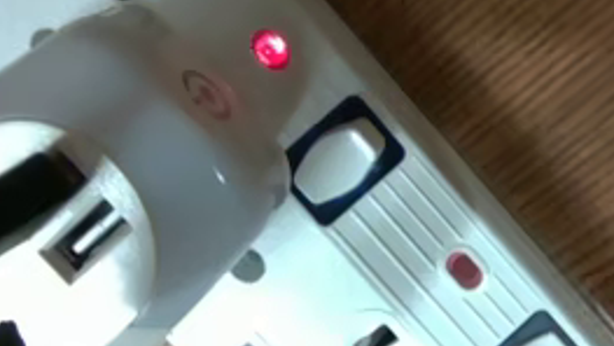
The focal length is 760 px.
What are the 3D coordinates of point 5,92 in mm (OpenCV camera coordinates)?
(-43, -12, 114)

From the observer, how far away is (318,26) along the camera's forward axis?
5.36 inches

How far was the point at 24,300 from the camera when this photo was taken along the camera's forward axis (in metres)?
0.12

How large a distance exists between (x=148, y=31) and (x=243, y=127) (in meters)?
0.02

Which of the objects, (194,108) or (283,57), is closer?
(194,108)

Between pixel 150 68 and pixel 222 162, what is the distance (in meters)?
0.02

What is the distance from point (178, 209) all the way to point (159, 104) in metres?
0.01

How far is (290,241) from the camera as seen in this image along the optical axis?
14.3 cm

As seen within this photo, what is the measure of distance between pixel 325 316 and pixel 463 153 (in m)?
0.04

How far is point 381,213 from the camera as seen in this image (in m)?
0.14

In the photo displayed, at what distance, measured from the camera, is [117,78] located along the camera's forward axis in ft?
0.36

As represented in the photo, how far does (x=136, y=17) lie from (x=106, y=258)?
0.04 m

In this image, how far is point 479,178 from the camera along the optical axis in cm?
15.5

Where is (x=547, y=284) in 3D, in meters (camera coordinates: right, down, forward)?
(0.046, 0.021, 0.144)

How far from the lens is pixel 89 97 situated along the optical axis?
110mm

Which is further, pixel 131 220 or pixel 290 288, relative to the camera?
pixel 290 288

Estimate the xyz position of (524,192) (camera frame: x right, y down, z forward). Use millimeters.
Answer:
(45, 4, 155)

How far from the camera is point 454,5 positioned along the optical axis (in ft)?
0.47

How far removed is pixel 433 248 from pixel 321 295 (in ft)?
0.07

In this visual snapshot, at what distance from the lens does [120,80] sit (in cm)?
11.0

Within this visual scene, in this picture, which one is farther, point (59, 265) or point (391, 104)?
point (391, 104)
